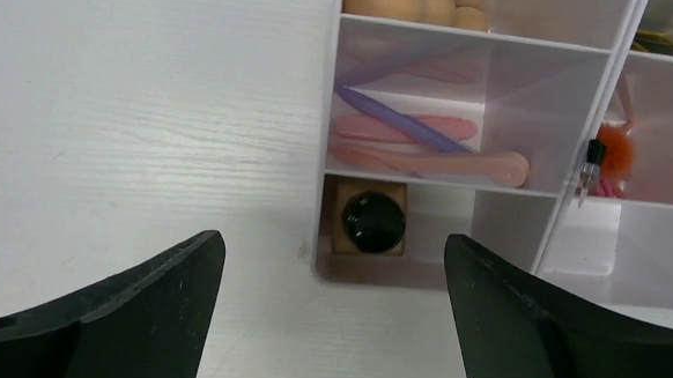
- If the image centre were the origin and the x-axis pointed left, would the white compartment box at <547, 208>'s x value be negative or positive?
- negative
- If the two vertical halves of the frame changed places, would the part of the white compartment box at <547, 208> be found to the left of the centre line?
- yes
